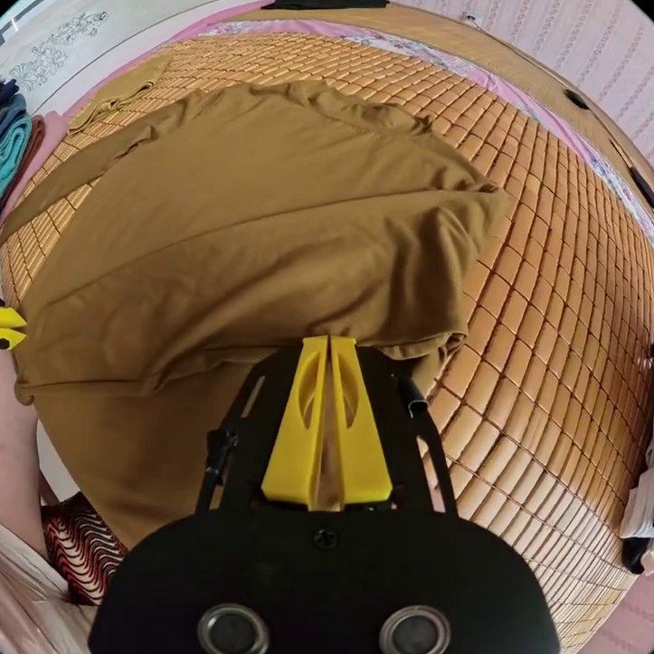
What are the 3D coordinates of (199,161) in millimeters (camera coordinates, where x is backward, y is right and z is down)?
(-210, -131, -172)

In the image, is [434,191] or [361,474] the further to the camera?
[434,191]

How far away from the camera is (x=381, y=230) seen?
0.190 meters

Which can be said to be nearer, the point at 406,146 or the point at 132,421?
the point at 132,421

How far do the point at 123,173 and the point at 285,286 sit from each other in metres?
0.266

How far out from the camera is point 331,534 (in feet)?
0.141

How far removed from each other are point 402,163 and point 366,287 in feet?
0.467

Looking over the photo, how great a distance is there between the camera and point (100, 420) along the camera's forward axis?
0.483 feet

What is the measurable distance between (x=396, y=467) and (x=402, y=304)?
127mm

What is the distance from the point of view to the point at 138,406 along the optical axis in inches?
5.97

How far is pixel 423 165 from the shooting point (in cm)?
21.0

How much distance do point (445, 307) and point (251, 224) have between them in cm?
15.9

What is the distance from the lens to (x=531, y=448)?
146mm

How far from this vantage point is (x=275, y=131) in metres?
0.223

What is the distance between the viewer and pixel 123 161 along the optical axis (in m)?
0.215

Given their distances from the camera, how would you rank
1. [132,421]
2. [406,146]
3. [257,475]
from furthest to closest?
1. [406,146]
2. [132,421]
3. [257,475]

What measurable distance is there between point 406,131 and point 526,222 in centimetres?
15.7

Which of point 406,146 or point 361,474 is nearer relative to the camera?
point 361,474

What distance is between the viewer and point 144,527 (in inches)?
4.98

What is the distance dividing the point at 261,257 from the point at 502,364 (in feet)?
0.648

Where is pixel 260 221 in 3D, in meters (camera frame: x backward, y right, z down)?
(-0.190, -0.053, -0.085)

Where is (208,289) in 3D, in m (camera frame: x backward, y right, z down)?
(-0.173, -0.087, -0.028)

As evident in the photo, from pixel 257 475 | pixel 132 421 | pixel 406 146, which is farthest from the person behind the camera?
pixel 406 146
